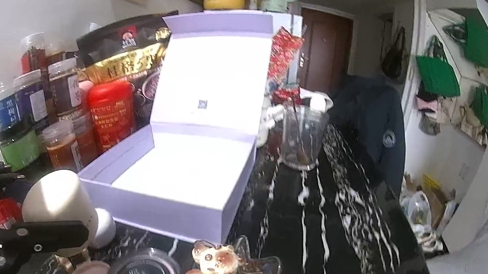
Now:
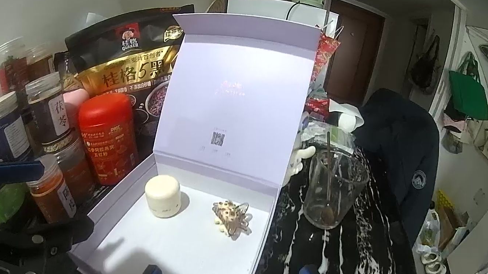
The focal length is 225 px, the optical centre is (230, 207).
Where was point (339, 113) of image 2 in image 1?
[310, 99]
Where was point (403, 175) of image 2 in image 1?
[372, 135]
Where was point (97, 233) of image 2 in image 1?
[104, 177]
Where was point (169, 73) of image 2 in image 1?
[161, 65]
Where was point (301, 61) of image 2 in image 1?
[260, 41]
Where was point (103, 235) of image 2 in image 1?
[110, 179]
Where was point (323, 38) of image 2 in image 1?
[289, 37]
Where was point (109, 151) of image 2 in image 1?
[113, 122]
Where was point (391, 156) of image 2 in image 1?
[359, 123]
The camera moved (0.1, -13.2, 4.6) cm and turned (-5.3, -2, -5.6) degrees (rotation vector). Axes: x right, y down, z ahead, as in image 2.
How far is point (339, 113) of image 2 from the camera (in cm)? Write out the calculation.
In image 1: (310, 99)
Lens distortion: too large to triangulate
Estimated depth ≈ 65.5 cm
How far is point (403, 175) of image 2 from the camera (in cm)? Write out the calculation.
In image 1: (372, 135)
Lens distortion: too large to triangulate
Estimated depth ≈ 48.1 cm
